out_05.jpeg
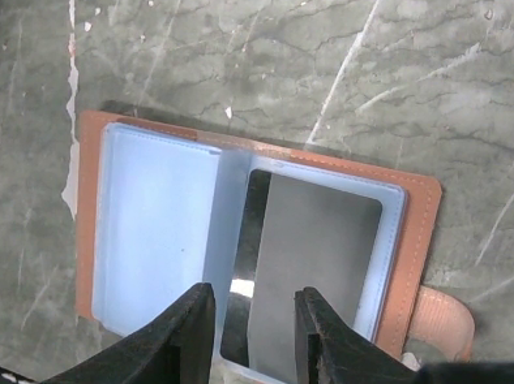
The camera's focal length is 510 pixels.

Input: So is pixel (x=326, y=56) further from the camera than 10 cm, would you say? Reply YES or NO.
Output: YES
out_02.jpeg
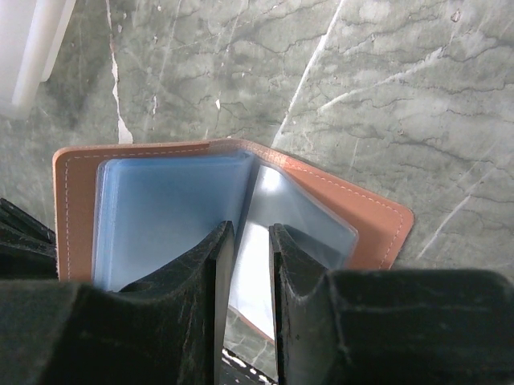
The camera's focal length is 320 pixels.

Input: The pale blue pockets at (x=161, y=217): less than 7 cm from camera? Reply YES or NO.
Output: NO
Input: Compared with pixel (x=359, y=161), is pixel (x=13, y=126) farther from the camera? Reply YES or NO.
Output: YES
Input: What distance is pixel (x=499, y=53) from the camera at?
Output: Around 9.3 cm
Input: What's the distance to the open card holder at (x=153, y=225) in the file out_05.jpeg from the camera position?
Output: Around 21.9 cm
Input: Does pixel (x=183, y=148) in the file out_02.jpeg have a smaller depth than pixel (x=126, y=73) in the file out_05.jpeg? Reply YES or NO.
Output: YES
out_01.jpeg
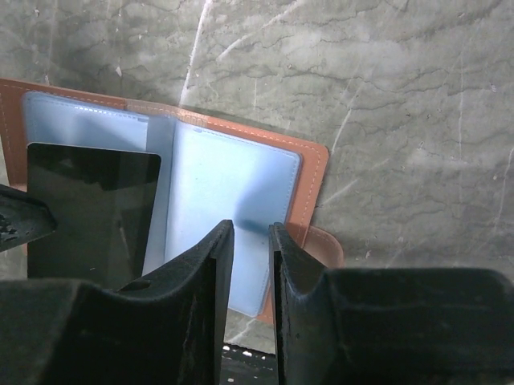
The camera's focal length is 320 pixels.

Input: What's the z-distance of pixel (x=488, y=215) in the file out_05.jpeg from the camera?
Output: Around 17.9 cm
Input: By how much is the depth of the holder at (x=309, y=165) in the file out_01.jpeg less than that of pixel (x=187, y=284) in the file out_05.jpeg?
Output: 7.4 cm
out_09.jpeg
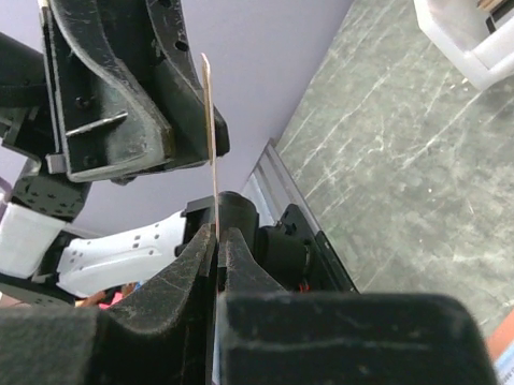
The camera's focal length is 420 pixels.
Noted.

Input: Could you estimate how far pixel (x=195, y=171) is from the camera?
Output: Around 74.4 cm
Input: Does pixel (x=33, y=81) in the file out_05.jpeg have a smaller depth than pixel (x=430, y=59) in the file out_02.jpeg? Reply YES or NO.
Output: NO
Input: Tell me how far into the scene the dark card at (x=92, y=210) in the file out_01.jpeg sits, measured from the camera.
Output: Around 14.9 cm
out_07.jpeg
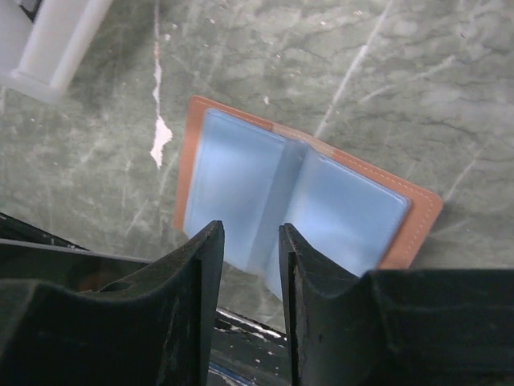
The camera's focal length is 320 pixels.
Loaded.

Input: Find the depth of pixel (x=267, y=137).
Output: Around 18.4 cm
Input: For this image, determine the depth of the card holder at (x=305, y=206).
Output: Around 18.9 cm
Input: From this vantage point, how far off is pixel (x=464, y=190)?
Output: Around 15.9 cm
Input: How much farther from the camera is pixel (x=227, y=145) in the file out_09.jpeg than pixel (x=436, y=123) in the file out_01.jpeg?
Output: 3.7 cm
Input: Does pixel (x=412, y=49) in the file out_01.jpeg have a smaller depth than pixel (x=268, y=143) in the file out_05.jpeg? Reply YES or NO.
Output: YES
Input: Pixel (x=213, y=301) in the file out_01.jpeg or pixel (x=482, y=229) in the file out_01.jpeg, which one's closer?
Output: Pixel (x=213, y=301) in the file out_01.jpeg
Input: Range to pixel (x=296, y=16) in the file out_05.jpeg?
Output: Around 20.0 cm
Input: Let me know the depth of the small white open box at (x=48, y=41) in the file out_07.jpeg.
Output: Around 19.6 cm
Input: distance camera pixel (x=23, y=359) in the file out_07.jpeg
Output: Around 3.4 cm
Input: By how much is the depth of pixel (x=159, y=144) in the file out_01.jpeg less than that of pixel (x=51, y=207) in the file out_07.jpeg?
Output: 16.2 cm
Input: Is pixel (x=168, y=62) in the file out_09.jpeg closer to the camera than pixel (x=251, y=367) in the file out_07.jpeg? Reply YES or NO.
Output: YES
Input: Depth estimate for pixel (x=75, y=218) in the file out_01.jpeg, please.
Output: Around 14.8 cm
